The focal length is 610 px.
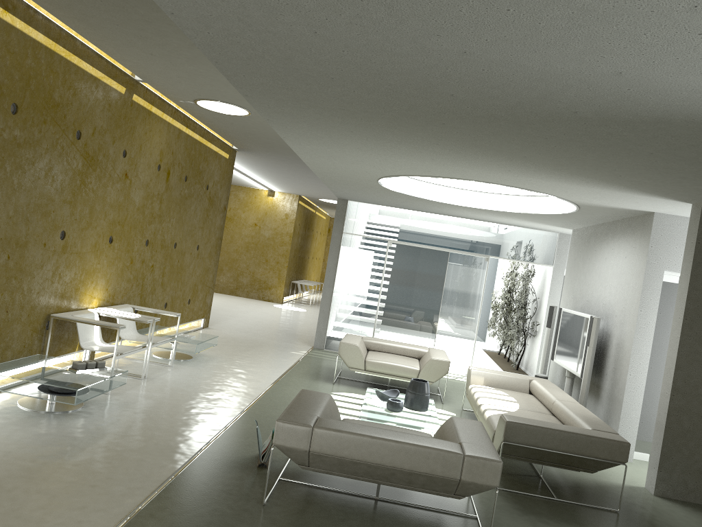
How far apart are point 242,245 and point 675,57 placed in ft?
53.9

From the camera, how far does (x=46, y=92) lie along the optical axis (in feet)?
17.7

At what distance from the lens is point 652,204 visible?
6064 mm

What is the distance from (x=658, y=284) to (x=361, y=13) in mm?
5315

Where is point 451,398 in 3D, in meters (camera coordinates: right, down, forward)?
(1.39, 1.86, 8.39)

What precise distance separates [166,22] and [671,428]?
18.3 feet

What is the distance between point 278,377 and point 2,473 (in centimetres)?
426

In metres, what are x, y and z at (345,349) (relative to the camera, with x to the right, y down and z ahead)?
(-0.07, 1.14, 8.04)

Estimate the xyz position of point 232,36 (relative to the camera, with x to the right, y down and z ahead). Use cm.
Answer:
(-60, -115, 310)

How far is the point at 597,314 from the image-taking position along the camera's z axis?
25.7 feet

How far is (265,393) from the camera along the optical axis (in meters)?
6.96

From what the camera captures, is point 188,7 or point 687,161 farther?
point 687,161

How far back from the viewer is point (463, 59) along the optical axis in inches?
114

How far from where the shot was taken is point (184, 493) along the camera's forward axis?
3.95 m

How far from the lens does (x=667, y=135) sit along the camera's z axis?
3594 millimetres

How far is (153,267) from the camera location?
834 cm

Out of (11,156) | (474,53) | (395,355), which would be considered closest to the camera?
(474,53)

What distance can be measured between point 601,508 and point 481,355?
8.35 m

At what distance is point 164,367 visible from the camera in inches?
293

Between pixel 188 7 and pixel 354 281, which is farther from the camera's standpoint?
pixel 354 281

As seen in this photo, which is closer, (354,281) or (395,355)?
(395,355)

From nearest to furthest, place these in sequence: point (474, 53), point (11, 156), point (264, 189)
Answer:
point (474, 53), point (11, 156), point (264, 189)

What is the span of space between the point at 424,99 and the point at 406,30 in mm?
1035
